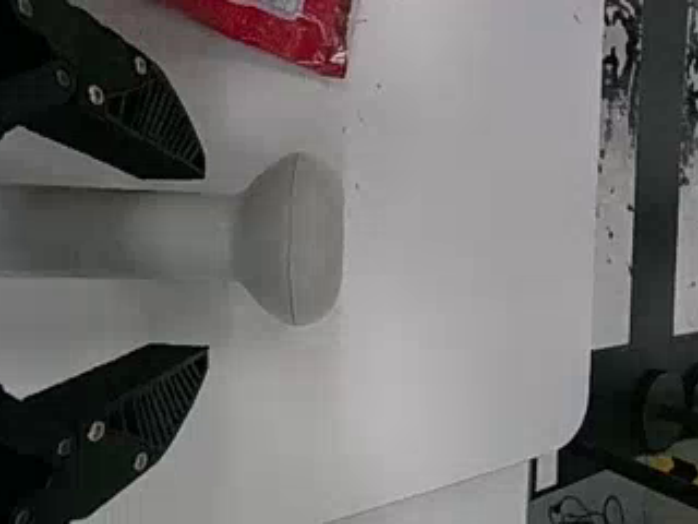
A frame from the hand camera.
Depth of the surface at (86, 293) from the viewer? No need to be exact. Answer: ~20 centimeters
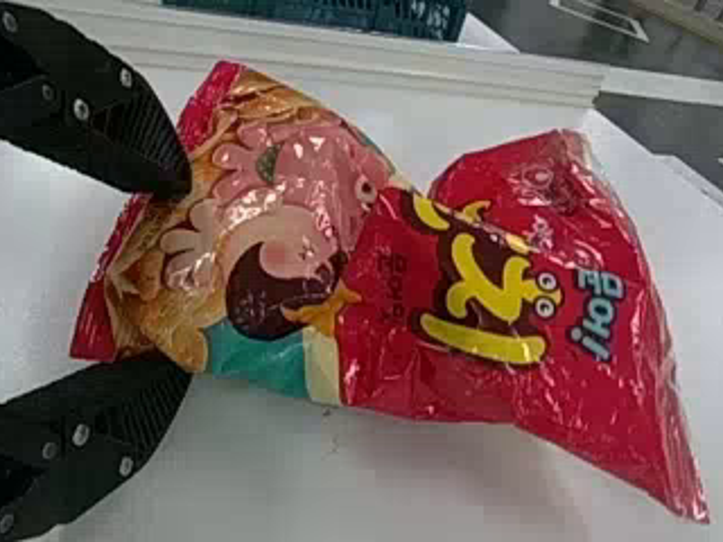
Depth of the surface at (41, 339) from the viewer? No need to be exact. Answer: ~19 centimeters
